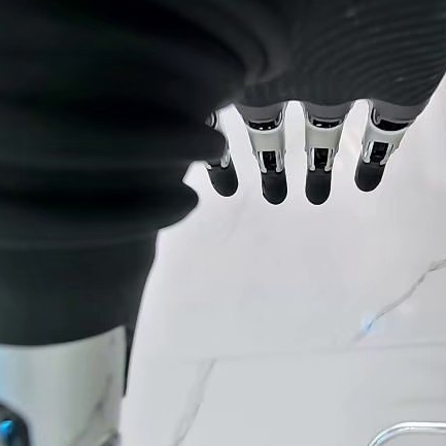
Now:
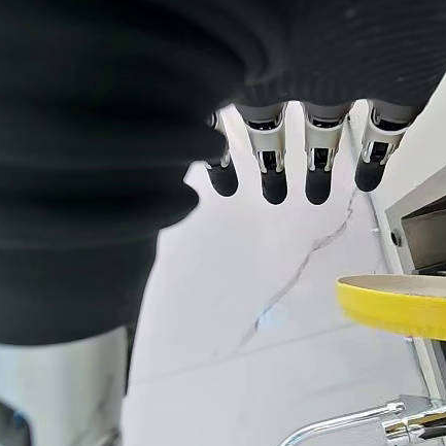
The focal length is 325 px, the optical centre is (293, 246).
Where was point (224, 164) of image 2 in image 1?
on the gripper
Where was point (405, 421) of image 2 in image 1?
out of view
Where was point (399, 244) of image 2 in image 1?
out of view
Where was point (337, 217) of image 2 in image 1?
out of view
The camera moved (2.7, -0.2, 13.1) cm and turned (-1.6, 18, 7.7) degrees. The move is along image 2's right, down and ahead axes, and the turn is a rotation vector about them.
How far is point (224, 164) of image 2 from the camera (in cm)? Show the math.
In image 1: it moves with the camera, so can't triangulate
Depth ≈ 16.6 cm
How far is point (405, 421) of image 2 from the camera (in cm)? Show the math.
In image 1: out of view, so can't triangulate
Depth ≈ 45.8 cm
